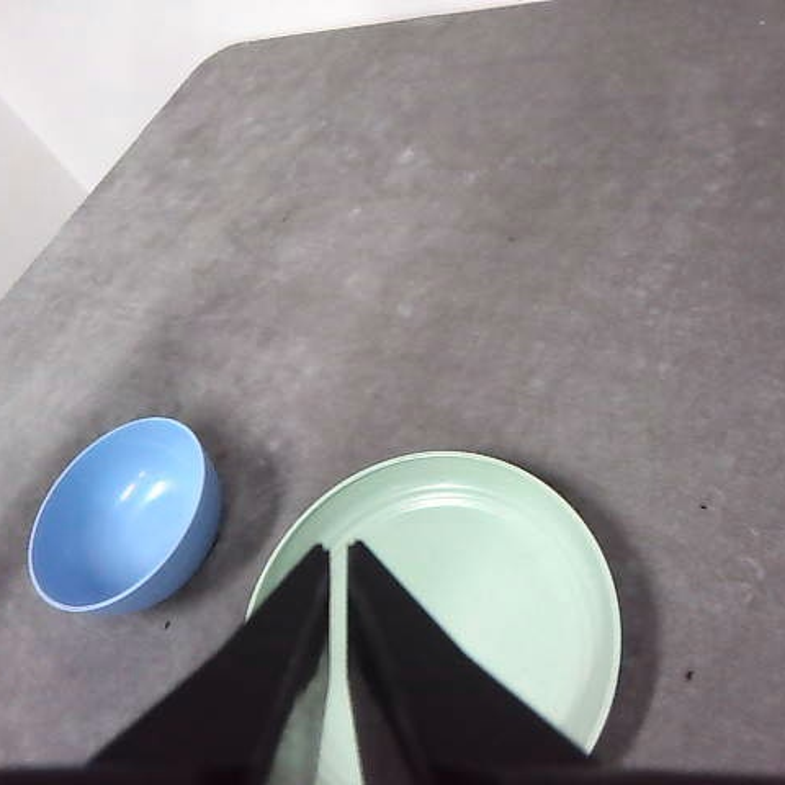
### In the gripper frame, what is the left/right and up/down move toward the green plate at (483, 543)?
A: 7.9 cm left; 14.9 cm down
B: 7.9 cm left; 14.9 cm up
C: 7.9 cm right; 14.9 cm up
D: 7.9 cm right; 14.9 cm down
D

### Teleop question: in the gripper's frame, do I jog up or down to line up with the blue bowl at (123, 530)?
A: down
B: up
A

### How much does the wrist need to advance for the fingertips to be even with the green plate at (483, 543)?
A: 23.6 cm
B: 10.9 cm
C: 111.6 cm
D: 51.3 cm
A

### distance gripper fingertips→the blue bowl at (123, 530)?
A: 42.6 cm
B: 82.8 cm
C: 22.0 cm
A

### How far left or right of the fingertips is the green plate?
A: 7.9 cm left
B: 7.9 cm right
B

